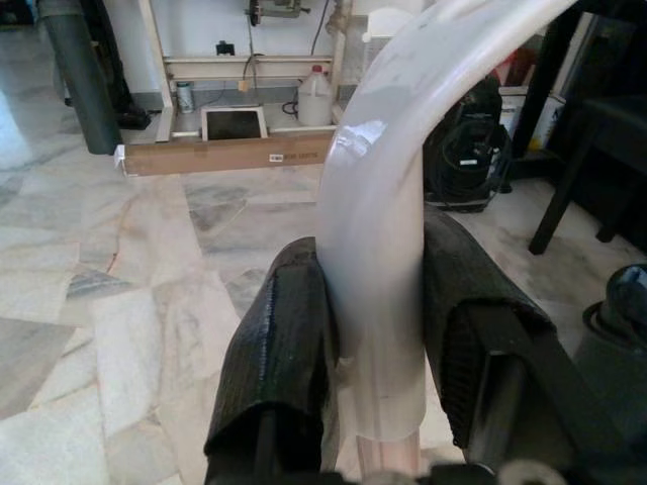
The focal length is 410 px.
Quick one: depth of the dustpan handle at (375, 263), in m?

0.068 m

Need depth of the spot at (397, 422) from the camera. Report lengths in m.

0.096 m

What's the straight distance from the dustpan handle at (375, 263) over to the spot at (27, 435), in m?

0.910 m

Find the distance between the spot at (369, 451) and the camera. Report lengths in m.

0.104 m

